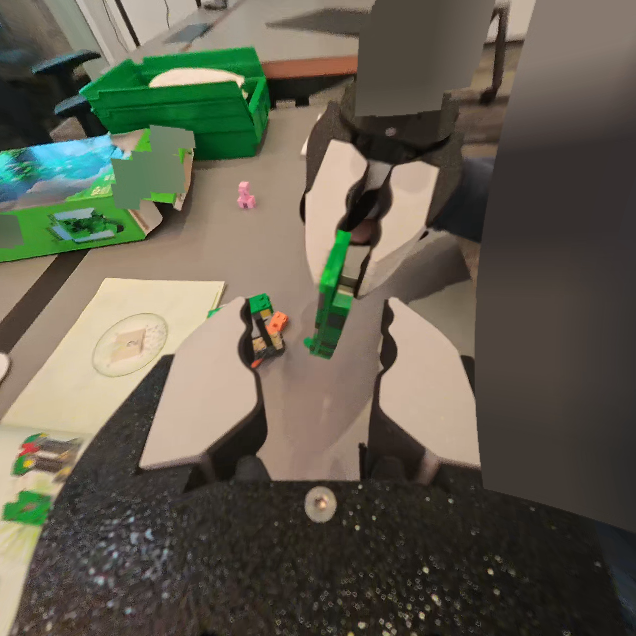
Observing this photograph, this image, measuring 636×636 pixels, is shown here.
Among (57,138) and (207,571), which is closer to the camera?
(207,571)

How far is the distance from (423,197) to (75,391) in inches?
14.86

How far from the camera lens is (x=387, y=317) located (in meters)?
0.11

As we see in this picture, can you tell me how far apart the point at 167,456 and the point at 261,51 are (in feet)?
3.08

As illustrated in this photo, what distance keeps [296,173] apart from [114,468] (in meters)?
0.55

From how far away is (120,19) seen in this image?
292.9 cm

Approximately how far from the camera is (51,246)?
0.41 meters

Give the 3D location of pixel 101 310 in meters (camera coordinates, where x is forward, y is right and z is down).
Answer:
(0.350, -0.283, -0.011)

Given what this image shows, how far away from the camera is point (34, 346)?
1.069 ft

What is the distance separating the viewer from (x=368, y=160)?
18.1 cm

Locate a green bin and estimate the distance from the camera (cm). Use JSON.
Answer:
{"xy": [191, 98], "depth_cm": 46.8}

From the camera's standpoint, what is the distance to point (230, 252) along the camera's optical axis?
40.0 centimetres

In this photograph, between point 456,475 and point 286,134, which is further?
point 286,134

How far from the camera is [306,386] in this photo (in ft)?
0.91

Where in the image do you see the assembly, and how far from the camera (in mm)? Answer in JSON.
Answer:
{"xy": [329, 309], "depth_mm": 134}

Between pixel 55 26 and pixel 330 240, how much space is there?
4630mm

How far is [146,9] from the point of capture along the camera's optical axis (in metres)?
2.87

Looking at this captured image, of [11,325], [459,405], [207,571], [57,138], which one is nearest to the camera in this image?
[207,571]

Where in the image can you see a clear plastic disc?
[131, 343]

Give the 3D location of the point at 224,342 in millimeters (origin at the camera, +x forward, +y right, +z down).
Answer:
(95, -33, 9)

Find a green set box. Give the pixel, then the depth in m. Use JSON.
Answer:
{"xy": [67, 212], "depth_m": 0.372}
